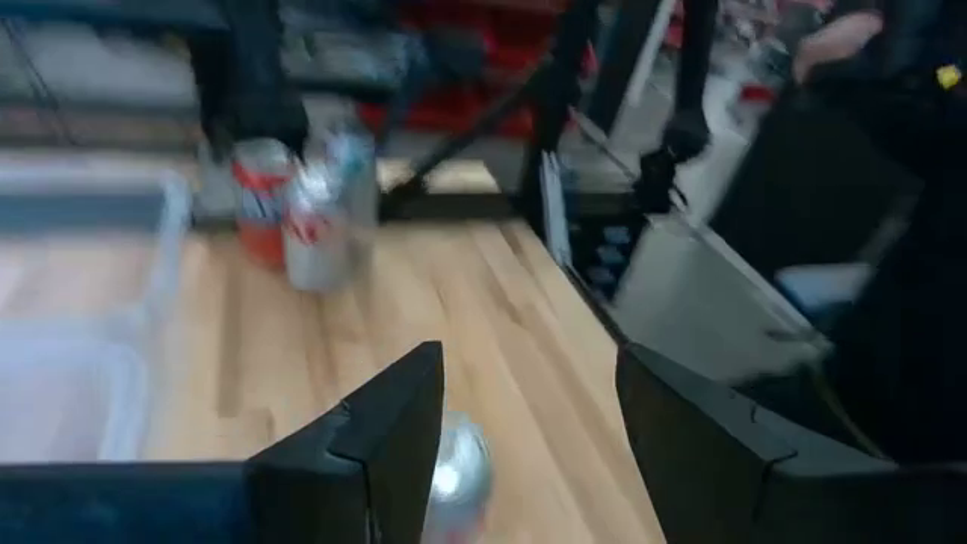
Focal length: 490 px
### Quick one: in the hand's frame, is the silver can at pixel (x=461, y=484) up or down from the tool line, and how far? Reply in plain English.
In the gripper's frame, the vertical correction needed to align with the silver can at pixel (x=461, y=484) is 14 centimeters down.

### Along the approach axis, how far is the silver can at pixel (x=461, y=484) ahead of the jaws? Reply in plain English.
The approach depth from the fingertips to the silver can at pixel (x=461, y=484) is about 11 centimeters.

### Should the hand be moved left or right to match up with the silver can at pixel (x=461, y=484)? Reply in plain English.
With respect to the fingers, the silver can at pixel (x=461, y=484) is located on the left.

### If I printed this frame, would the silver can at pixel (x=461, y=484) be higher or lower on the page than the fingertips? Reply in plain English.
The silver can at pixel (x=461, y=484) is lower in the frame.

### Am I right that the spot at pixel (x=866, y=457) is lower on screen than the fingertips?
Yes.

